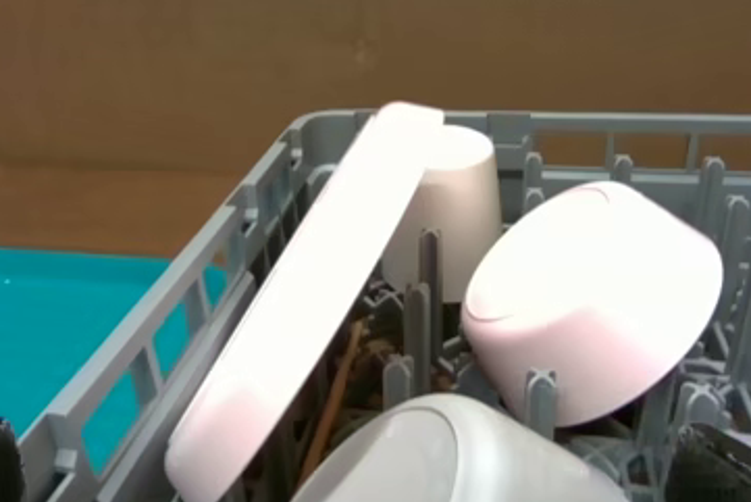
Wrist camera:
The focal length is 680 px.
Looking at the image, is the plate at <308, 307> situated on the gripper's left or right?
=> left
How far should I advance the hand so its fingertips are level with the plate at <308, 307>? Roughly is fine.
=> approx. 4 in
